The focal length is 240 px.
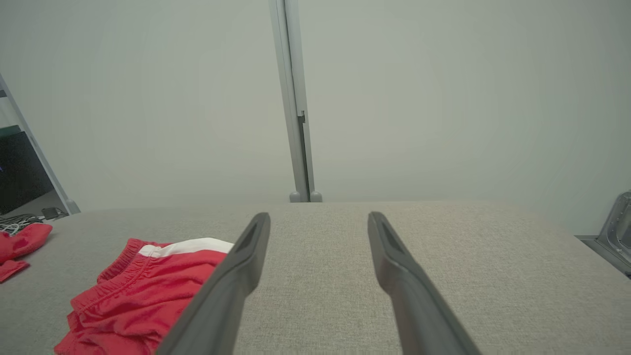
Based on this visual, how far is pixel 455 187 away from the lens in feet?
2.473

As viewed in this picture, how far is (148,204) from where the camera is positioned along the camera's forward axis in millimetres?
948

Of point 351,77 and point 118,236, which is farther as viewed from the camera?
point 351,77

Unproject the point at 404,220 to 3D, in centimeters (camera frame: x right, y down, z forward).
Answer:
(15.0, 3.7, 40.7)

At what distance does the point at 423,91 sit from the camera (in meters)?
0.643

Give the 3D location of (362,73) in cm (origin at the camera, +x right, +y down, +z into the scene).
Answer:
(12.7, -33.3, 64.3)

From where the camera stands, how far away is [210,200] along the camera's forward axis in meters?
0.896

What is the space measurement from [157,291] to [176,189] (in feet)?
2.497

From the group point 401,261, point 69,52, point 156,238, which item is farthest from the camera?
point 69,52

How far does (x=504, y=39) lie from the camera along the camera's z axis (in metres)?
0.561

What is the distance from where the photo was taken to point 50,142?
86.8cm

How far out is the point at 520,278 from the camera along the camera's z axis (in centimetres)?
27.7

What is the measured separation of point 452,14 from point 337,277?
2.172 ft

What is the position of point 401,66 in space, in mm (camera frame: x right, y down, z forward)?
(224, -340, 623)

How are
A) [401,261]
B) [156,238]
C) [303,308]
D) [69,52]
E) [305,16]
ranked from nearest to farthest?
[401,261], [303,308], [156,238], [305,16], [69,52]

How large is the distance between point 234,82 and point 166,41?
0.703ft

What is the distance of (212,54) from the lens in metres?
0.672

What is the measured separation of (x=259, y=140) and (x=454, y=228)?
0.606 m

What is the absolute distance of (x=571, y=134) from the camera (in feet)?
2.073

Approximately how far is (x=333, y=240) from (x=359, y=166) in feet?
1.481

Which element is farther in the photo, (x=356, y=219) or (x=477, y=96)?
(x=477, y=96)

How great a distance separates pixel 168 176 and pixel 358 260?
82.6 centimetres

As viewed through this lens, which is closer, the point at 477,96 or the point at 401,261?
the point at 401,261
